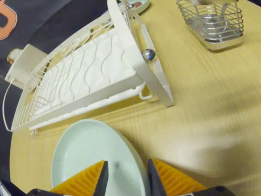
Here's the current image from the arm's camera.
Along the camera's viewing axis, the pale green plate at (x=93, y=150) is 0.179 m out.
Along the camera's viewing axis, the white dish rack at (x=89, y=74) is 0.289 m out.
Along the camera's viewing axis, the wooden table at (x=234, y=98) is 0.130 m out.
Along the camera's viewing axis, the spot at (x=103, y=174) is 0.109 m out.
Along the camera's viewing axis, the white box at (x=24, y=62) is 0.449 m out.
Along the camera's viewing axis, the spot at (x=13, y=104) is 0.790 m out.
